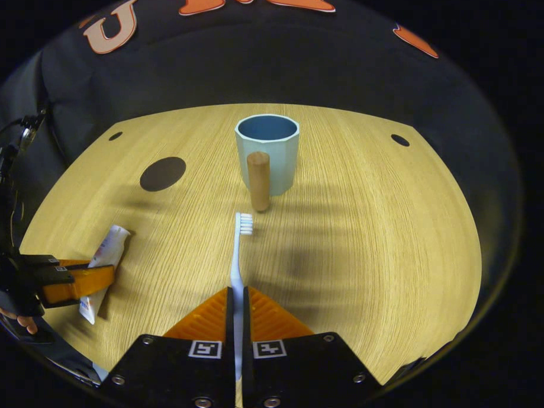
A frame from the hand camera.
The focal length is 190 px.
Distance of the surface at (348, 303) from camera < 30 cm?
yep
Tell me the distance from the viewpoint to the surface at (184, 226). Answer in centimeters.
21.5 cm
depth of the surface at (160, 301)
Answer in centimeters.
15.4 cm
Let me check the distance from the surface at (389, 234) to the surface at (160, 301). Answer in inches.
11.6 in
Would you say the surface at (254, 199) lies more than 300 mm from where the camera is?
nope
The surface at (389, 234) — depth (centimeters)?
21.8 cm
